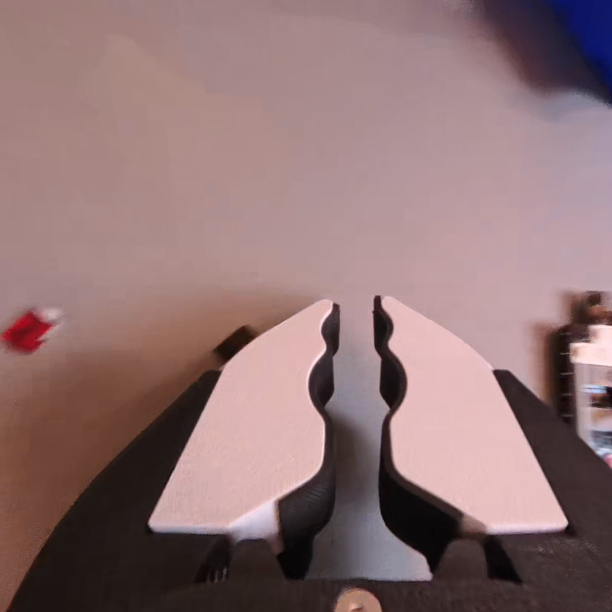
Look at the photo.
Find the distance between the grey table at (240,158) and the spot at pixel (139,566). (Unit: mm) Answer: Roughly 178 mm
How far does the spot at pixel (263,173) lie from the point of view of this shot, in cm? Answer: Roughly 19.9 cm
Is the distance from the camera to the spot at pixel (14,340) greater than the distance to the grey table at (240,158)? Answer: Nope
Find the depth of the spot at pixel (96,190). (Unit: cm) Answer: Roughly 20.4 cm
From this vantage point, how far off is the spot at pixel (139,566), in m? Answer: Roughly 0.060 m
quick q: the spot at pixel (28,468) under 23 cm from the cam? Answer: Yep
